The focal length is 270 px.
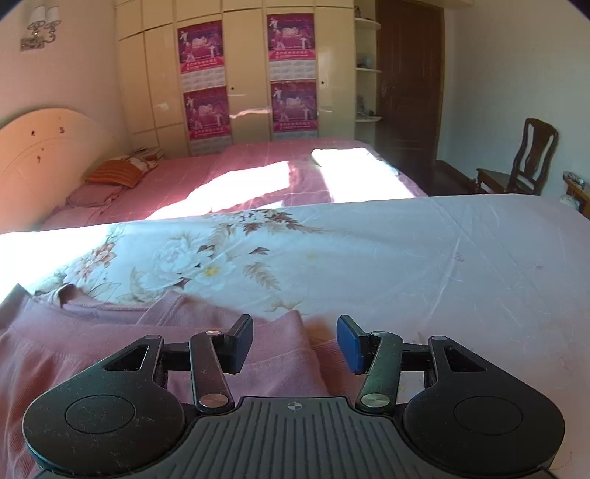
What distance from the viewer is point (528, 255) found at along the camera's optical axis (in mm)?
279

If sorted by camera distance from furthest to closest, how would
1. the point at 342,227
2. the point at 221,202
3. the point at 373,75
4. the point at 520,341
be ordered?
the point at 373,75
the point at 221,202
the point at 342,227
the point at 520,341

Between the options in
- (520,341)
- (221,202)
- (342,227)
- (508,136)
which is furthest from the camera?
(508,136)

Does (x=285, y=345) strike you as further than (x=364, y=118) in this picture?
No

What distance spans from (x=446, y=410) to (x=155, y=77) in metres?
2.65

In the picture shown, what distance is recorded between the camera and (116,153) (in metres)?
1.84

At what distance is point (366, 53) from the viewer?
7.030 feet

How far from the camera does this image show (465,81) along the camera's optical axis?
207.0 cm

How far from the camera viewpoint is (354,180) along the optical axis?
3.657ft

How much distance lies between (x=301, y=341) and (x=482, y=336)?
168 mm

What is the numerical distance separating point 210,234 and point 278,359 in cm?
21.9

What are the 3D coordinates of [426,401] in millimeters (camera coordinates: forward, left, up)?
(53, -31, -35)

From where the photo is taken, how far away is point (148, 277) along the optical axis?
0.985 feet

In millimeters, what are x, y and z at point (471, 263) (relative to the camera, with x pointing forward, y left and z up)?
(282, -210, -10)

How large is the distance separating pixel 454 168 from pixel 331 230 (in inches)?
125.10

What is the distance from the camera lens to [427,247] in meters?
0.31

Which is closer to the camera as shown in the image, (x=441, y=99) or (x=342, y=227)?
(x=342, y=227)

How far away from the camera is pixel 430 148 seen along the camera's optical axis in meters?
2.83

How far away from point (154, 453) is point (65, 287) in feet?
1.17

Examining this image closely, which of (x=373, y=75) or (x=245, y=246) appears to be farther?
(x=373, y=75)

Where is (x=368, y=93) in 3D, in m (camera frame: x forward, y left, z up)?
(2.417, -0.756, 1.666)

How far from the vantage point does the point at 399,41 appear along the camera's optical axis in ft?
6.83

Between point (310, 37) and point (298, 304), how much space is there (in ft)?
7.79
